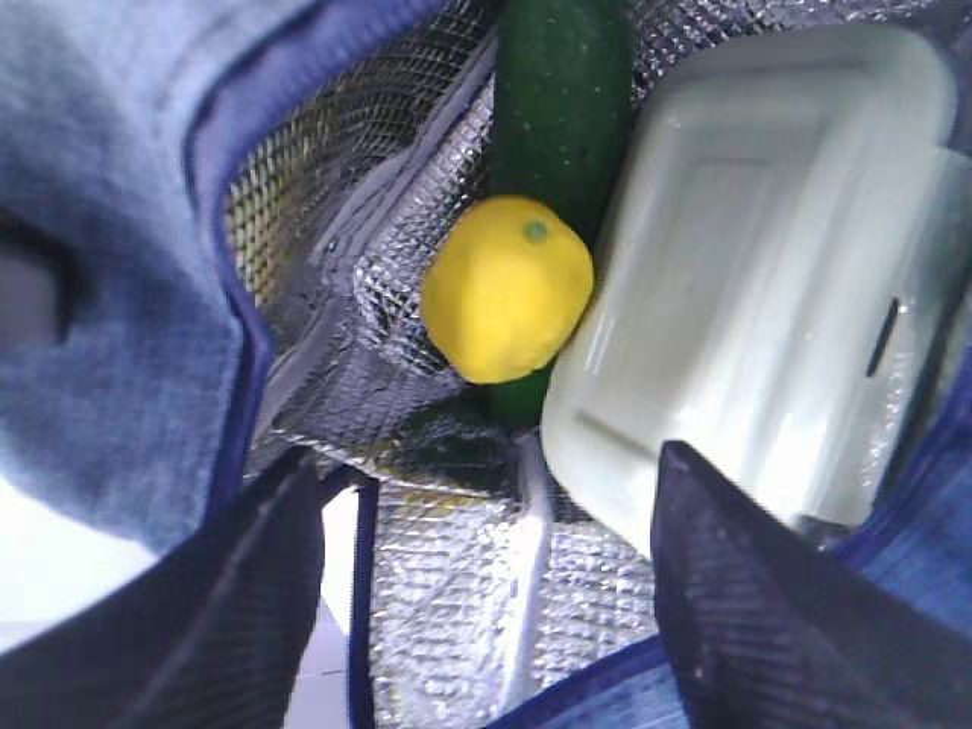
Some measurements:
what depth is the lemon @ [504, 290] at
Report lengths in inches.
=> 8.0
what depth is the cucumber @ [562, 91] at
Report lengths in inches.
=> 8.2
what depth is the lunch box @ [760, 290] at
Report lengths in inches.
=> 6.7
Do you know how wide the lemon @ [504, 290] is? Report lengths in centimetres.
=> 4.7
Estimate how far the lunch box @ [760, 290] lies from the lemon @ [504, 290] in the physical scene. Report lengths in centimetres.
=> 6.7
